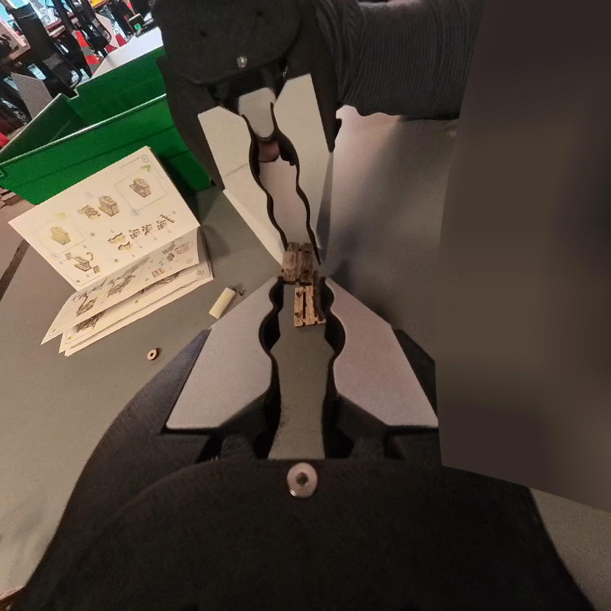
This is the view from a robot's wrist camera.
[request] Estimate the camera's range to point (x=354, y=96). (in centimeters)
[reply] 23
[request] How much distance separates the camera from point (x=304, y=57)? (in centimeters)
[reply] 14
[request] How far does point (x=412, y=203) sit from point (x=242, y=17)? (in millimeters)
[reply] 166
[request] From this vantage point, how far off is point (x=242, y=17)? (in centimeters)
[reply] 13
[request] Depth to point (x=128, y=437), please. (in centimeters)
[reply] 6
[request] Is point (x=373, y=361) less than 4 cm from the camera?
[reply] no
